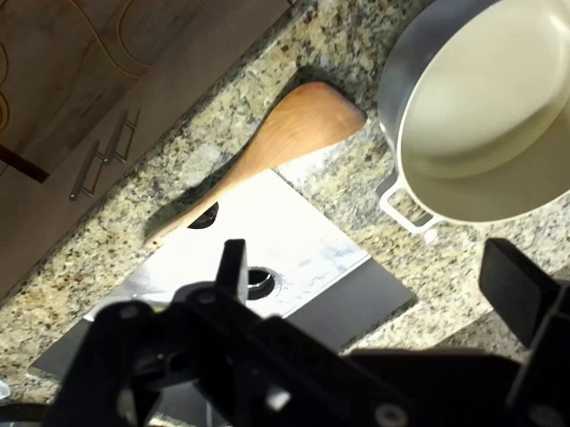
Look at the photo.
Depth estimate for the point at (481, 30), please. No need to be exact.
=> 45 centimeters
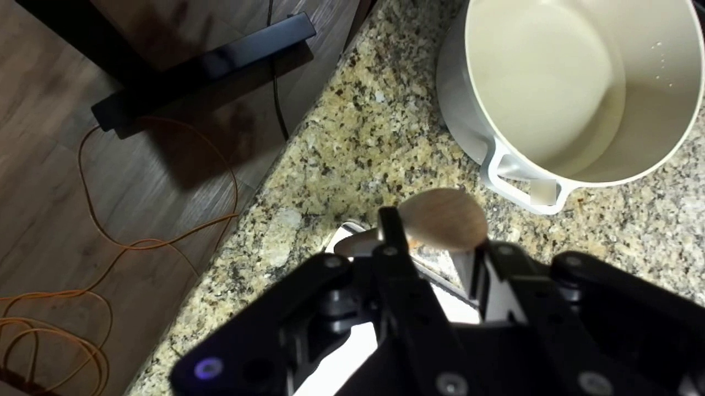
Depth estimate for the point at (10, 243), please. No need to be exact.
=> 112 centimeters
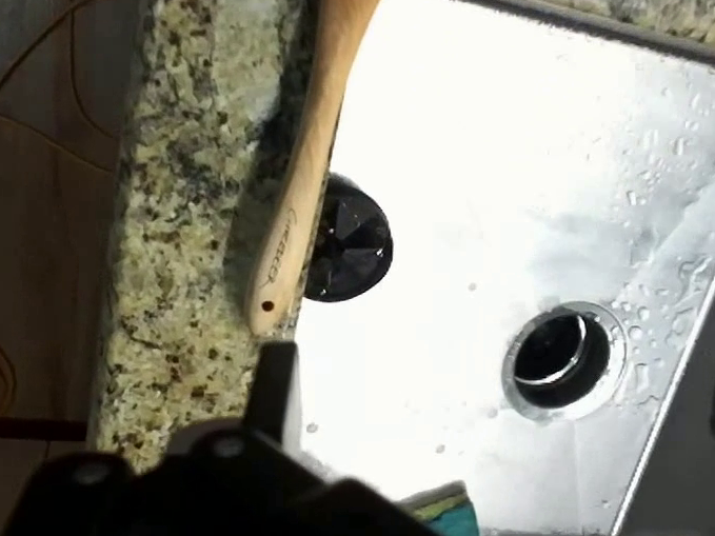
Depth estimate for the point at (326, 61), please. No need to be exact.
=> 34 centimeters
